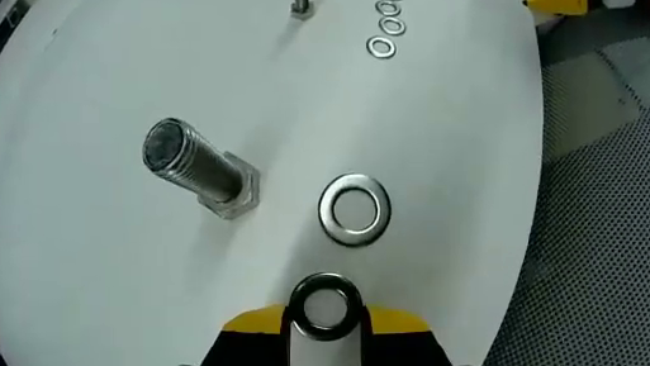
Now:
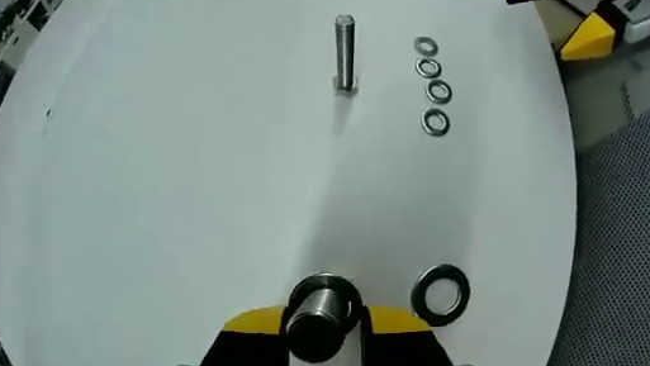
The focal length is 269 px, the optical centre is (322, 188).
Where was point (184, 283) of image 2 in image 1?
[116, 164]
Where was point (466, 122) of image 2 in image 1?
[415, 54]
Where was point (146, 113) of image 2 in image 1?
[132, 27]
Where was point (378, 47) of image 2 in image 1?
out of view
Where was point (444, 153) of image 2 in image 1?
[384, 74]
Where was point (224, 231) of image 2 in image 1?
[162, 117]
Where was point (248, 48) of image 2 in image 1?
out of view
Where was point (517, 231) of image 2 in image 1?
[461, 166]
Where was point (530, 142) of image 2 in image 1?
[488, 88]
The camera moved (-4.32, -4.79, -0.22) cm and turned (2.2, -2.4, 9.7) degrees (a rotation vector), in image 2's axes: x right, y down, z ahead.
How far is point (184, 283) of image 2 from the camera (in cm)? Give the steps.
Same point in image 1: (116, 164)
Lens distortion: too large to triangulate
Estimated depth ≈ 14.8 cm
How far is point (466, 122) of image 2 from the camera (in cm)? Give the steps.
Same point in image 1: (415, 54)
Lens distortion: too large to triangulate
Estimated depth ≈ 15.6 cm
